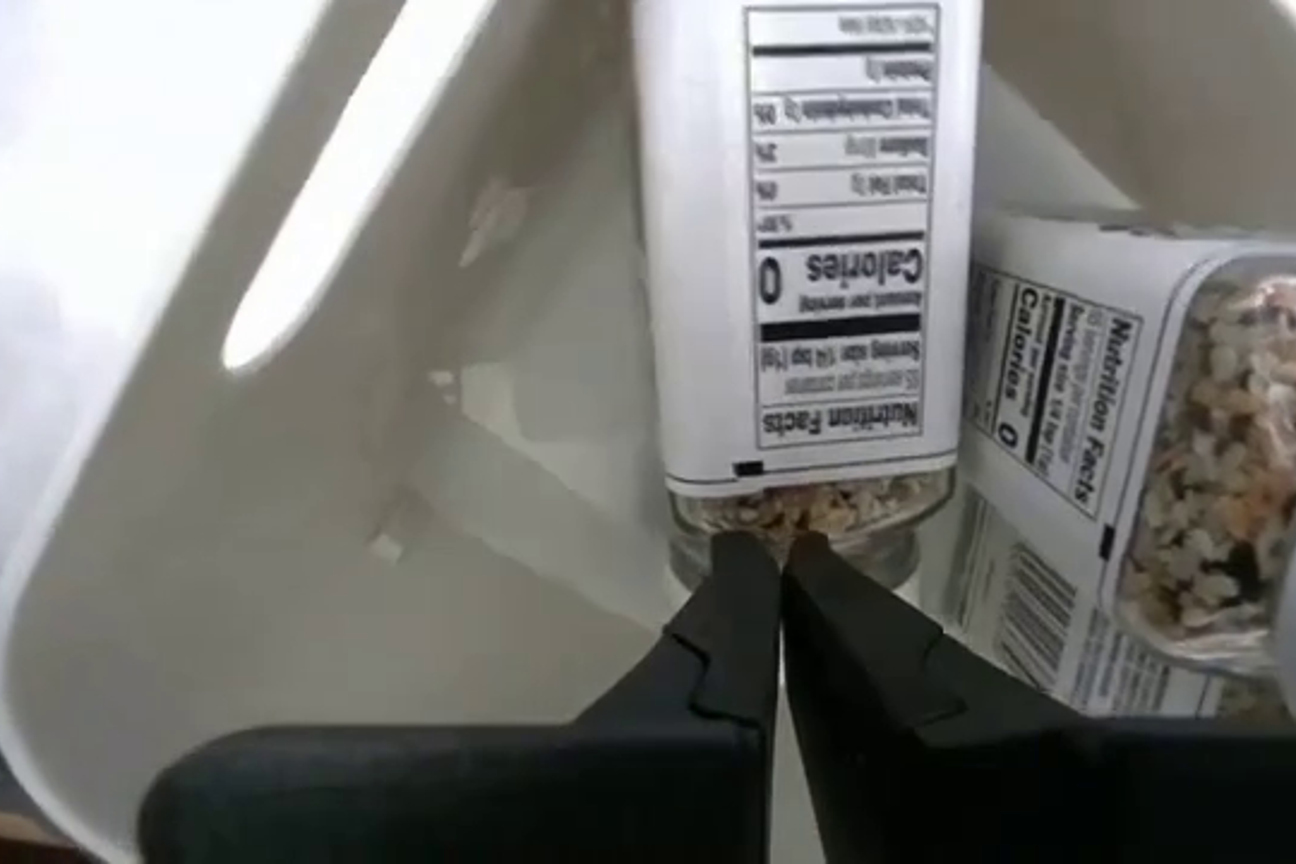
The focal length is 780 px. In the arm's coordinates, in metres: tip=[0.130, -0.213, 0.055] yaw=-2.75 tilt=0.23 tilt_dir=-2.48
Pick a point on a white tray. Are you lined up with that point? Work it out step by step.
White tray: pixel (286, 457)
Spot straight below the gripper: (697, 468)
Gap right in the picture ≈ -0.080 m
Gap up in the picture ≈ 0.003 m
Picture right, in the arm's axes = (cos(yaw), sin(yaw)) = (cos(-2.75), sin(-2.75)) = (-0.924, -0.382)
Picture up, in the arm's axes = (-sin(yaw), cos(yaw)) = (0.382, -0.924)
Move = gap right * picture right + gap up * picture up = -0.080 * (-0.924, -0.382) + 0.003 * (0.382, -0.924) = (0.075, 0.028) m
New position = tip + move = (0.130, -0.213) + (0.075, 0.028) = (0.205, -0.185) m
Distance to move = sqrt(0.075^2 + 0.028^2) = 0.080 m
Lined up (within 0.02 m)? 0.080 >= 0.02, so no
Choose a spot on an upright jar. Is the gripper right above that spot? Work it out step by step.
Upright jar: pixel (812, 241)
Spot straight below the gripper: (697, 468)
Gap right in the picture ≈ 0.000 m
Gap up in the picture ≈ 0.045 m
Picture right, in the arm's axes = (cos(yaw), sin(yaw)) = (cos(-2.75), sin(-2.75)) = (-0.924, -0.382)
Picture up, in the arm's axes = (-sin(yaw), cos(yaw)) = (0.382, -0.924)
Move = gap right * picture right + gap up * picture up = 0.000 * (-0.924, -0.382) + 0.045 * (0.382, -0.924) = (0.017, -0.042) m
New position = tip + move = (0.130, -0.213) + (0.017, -0.042) = (0.147, -0.255) m
Distance to move = sqrt(0.017^2 + (-0.042)^2) = 0.045 m
Lined up (within 0.02 m)? 0.045 >= 0.02, so no
